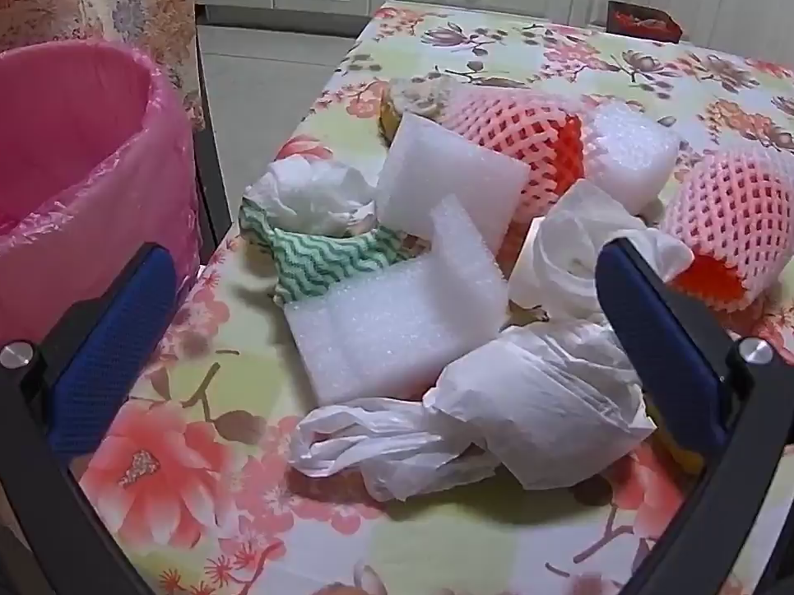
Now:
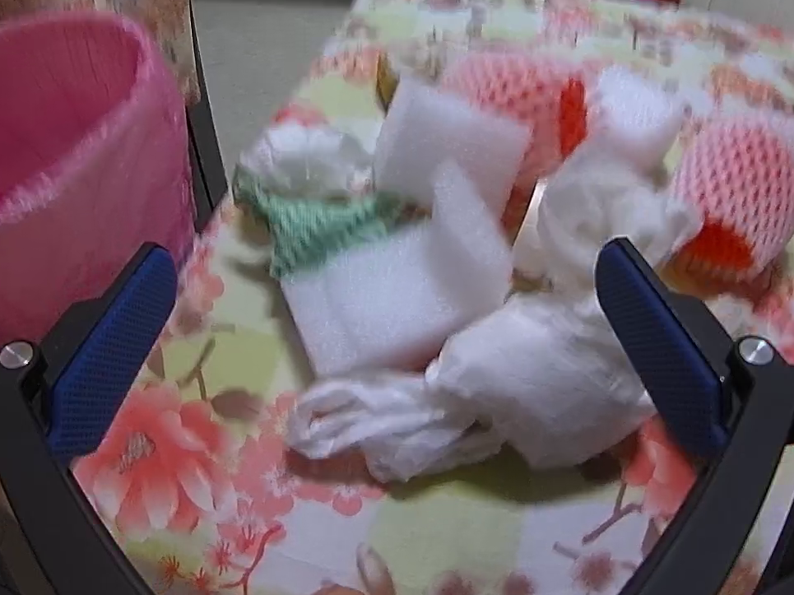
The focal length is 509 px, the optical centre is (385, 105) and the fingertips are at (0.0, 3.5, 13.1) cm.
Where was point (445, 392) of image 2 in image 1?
[443, 416]
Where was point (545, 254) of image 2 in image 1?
[539, 288]
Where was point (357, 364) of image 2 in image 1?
[358, 390]
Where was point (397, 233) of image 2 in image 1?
[398, 265]
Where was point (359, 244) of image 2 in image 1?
[362, 275]
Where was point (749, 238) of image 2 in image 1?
[740, 270]
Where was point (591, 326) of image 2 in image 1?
[585, 352]
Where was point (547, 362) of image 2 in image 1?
[542, 388]
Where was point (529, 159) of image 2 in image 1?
[526, 195]
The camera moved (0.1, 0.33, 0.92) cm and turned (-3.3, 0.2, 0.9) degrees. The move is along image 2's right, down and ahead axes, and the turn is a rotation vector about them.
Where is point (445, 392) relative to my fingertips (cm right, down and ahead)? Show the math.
Match in image 1: (443, 416)
Lens distortion: too large to triangulate
Estimated depth ≈ 15.8 cm
Right of the camera ≈ 2.1 cm
Down from the camera ≈ 10.1 cm
From the fingertips = (right, down, depth) - fingertips = (2.1, 10.1, 15.8) - (0.0, 3.5, 13.1) = (2.1, 6.6, 2.7) cm
Between the fingers? no
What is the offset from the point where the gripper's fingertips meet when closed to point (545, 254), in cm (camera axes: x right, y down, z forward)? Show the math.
Match in image 1: (539, 288)
Lens distortion: too large to triangulate
Estimated depth ≈ 17.4 cm
Right of the camera ≈ 5.8 cm
Down from the camera ≈ 5.5 cm
From the fingertips = (right, down, depth) - fingertips = (5.8, 5.5, 17.4) - (0.0, 3.5, 13.1) = (5.8, 2.0, 4.3) cm
Between the fingers? no
